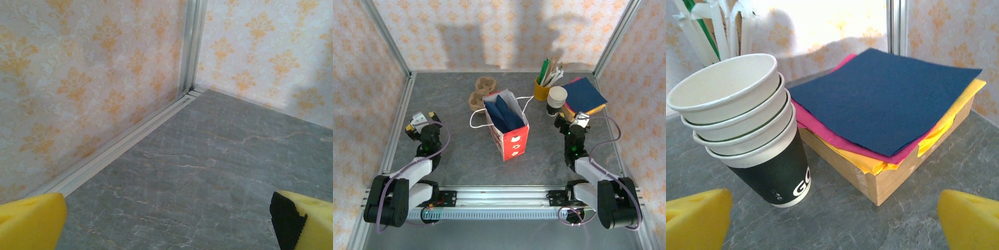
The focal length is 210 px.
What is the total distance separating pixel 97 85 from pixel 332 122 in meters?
0.48

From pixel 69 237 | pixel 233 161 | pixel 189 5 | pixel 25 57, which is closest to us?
pixel 69 237

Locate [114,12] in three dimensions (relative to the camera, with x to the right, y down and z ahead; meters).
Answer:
(-0.081, -0.175, 0.325)

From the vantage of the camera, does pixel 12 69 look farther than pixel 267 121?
No

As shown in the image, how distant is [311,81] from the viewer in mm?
440

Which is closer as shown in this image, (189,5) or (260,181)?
(260,181)

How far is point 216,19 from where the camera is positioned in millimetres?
494

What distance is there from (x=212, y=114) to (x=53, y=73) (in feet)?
1.00

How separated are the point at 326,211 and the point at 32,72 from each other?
0.30 m

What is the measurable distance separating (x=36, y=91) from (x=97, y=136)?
0.484 feet

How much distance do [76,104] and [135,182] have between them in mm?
155

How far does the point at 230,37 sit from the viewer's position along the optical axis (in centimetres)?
49.2

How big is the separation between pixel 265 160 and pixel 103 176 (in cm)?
25.4

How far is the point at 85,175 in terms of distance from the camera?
0.969 feet

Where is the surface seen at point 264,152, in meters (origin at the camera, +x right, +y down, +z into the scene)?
(0.166, 0.046, 0.358)

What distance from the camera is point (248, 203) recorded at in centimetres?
27.3

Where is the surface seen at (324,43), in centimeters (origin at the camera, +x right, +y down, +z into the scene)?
(30.2, -15.5, 40.2)

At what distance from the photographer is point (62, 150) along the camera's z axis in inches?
13.41

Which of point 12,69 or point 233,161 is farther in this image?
point 233,161

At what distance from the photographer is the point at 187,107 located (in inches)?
18.27

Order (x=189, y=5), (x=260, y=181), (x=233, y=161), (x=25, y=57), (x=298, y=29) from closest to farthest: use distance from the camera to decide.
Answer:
(x=25, y=57) < (x=260, y=181) < (x=233, y=161) < (x=298, y=29) < (x=189, y=5)

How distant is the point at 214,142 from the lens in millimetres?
372

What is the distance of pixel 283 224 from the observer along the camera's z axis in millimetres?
84
